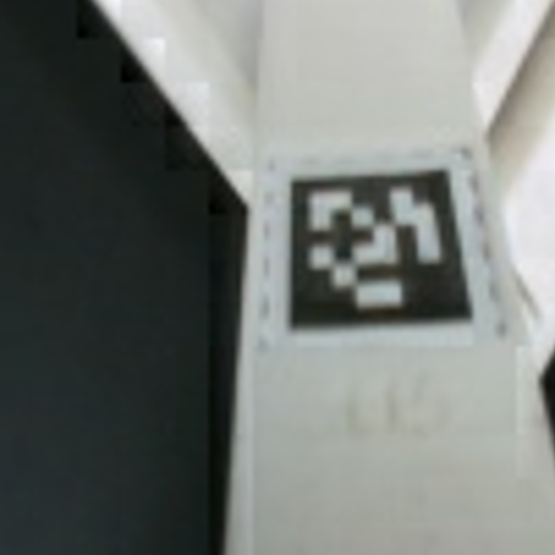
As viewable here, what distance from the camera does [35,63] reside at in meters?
0.198

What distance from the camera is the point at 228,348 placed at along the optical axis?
0.681 feet

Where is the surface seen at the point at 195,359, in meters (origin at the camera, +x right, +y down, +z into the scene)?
(-0.019, 0.011, 0.208)

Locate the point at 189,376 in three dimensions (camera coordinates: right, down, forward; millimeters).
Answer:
(-21, 13, 208)

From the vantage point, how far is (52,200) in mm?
203

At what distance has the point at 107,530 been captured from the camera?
0.708ft

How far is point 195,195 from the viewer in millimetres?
201

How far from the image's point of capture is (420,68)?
0.117 meters

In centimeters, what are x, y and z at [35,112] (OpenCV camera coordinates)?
(-5.3, -2.0, 19.9)

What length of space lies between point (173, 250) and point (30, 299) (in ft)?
0.111

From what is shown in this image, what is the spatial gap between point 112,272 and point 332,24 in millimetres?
94

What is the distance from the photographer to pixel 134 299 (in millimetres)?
206

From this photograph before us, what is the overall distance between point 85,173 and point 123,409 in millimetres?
33

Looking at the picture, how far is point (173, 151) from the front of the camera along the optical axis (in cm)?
20.0

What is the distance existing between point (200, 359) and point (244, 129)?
0.048 metres

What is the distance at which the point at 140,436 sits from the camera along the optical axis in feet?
0.693
